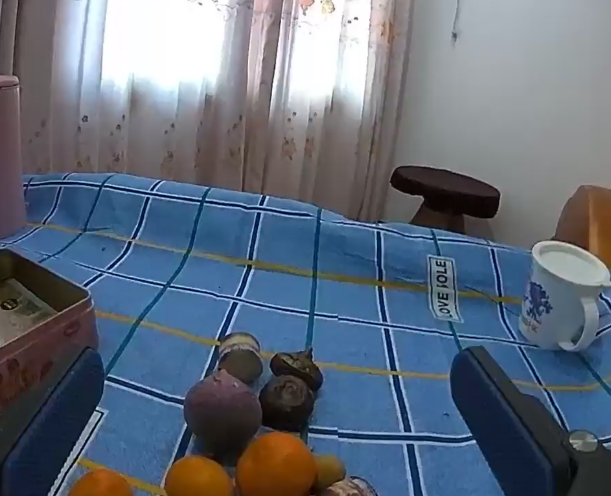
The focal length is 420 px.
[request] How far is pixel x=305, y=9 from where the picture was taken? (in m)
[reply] 1.656
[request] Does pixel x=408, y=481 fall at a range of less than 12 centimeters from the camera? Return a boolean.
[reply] False
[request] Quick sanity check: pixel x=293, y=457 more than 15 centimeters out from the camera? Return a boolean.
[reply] True
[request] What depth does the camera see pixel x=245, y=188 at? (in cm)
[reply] 168.8
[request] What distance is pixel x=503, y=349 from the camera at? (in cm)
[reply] 40.4
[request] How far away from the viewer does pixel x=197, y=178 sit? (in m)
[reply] 1.563
